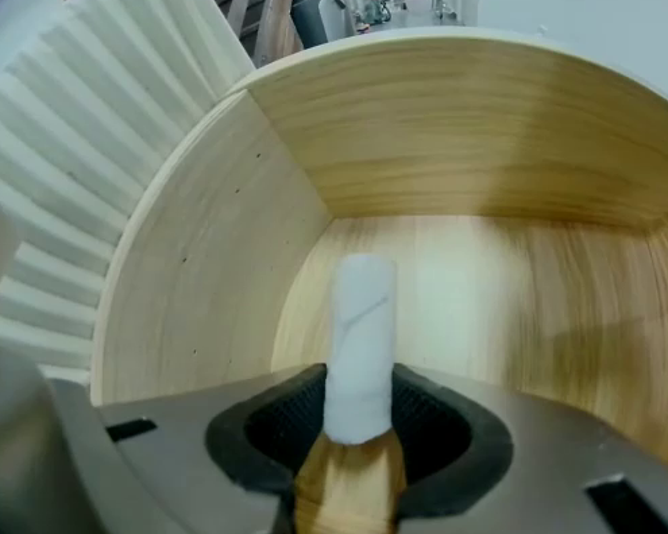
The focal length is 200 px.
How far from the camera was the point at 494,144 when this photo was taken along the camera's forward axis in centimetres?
6.5

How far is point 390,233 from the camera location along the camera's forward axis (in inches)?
5.20

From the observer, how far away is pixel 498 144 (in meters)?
0.064

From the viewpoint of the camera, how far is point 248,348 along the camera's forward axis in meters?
0.121

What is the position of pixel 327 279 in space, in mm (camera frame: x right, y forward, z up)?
(-5, 138, -9)

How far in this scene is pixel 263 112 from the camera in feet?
0.249

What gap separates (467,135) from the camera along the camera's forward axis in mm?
66

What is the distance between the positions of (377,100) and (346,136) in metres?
0.023

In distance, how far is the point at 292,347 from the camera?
0.132 metres

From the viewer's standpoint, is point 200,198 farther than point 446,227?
No

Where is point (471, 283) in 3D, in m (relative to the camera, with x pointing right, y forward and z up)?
(0.079, 0.102, -0.010)

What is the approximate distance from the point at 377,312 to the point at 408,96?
3.59 inches

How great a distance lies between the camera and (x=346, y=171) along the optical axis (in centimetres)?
10.6

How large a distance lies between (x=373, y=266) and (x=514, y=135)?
88 millimetres

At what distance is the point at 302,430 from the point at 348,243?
0.372 feet

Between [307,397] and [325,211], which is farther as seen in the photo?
[325,211]

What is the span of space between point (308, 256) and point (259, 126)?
3.57 inches

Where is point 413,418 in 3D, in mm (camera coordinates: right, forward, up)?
(32, 70, -65)

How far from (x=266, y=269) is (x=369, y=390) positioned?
86 mm

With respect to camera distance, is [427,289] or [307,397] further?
[427,289]

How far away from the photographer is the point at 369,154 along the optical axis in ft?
0.299
